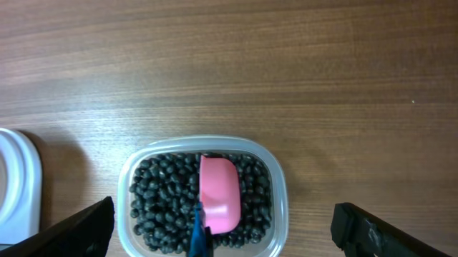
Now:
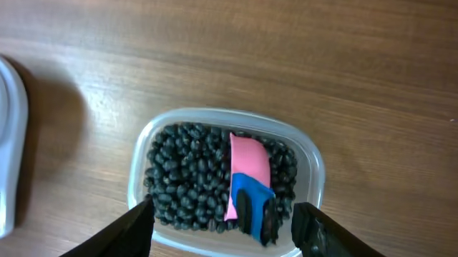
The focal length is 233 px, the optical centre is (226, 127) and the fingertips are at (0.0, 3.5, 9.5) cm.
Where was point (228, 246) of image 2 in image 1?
out of view
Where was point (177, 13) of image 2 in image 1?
[149, 65]
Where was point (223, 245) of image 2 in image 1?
out of view
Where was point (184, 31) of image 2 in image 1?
[156, 77]
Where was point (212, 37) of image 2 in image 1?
[179, 77]
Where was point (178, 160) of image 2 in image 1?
[155, 189]
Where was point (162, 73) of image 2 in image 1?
[143, 116]
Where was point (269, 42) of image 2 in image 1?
[227, 70]
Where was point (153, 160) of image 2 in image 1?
[136, 193]
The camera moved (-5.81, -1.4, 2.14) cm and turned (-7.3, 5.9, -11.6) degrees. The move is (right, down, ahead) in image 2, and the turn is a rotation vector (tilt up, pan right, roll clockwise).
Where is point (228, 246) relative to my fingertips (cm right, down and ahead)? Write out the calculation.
Same point in image 1: out of view, so can't triangulate
Depth ≈ 19.7 cm
Right of the camera = (x - centre x) × depth / focal length = (228 - 226) × 19.7 / 233 = 0.2 cm
Down from the camera = (y - centre y) × depth / focal length = (246 - 127) × 19.7 / 233 = 10.1 cm
Offset = (right, down, depth) - fingertips = (0.2, 10.1, 19.7) - (0.0, 3.5, 9.5) = (0.2, 6.6, 10.2) cm
Between the fingers? no
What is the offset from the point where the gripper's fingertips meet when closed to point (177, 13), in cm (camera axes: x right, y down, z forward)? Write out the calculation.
Same point in image 1: (149, 65)
Lens distortion: small
With the camera's turn undone = (149, 65) rotated by (7.3, -5.9, 11.6) degrees = (136, 11)
Parallax in x = 136 - 177 = -41 px
Pixels from centre = 136 - 226 = -90 px
Depth = (focal length × move right - pixels from centre × move ahead) / parallax = (233 × (-5.81) - (-90) × 2.14) / (-41) = (-1353.73 - (-192.6)) / (-41) = -1161.13 / (-41) = 28.3 cm
Right of the camera ≈ -6.0 cm
Down from the camera ≈ -14.0 cm
Offset = (right, down, depth) - fingertips = (-6.0, -14.0, 28.3) - (0.0, 3.5, 9.5) = (-6.0, -17.5, 18.8) cm
Between the fingers? no
